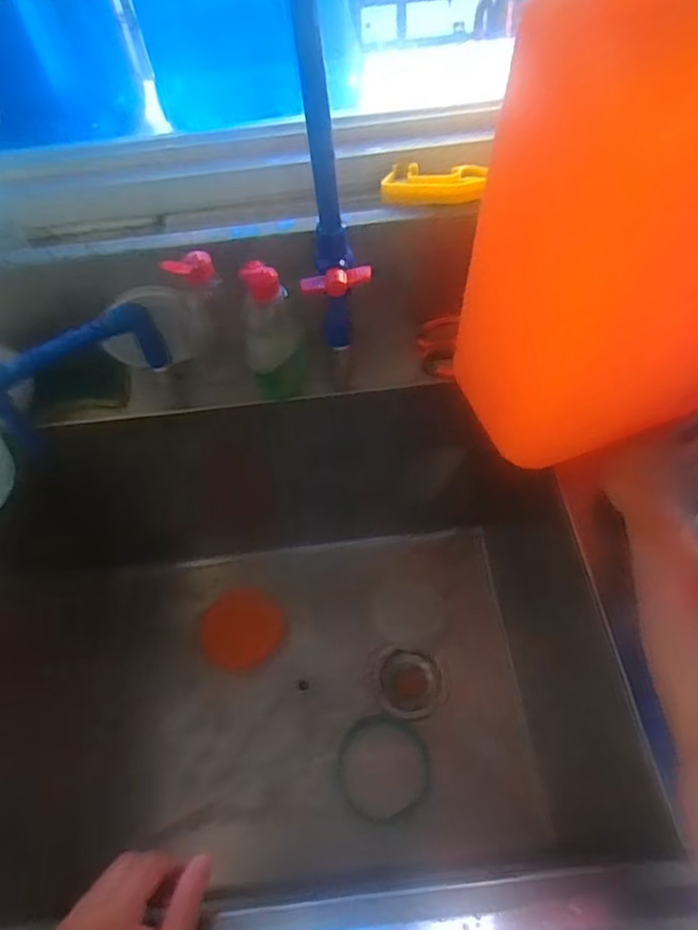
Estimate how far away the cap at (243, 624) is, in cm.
90.4
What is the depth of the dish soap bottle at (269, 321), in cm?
62.7
